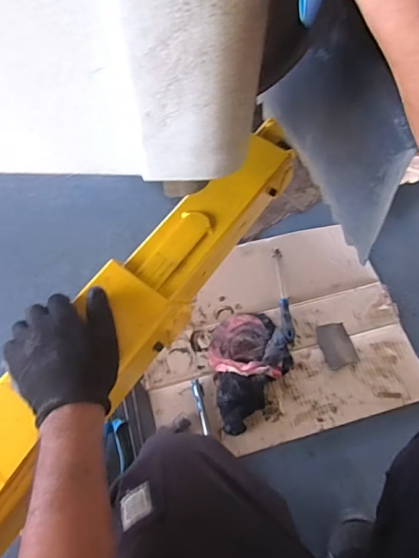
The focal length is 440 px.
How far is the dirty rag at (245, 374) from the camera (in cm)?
89.0
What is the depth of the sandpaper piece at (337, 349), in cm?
94.0
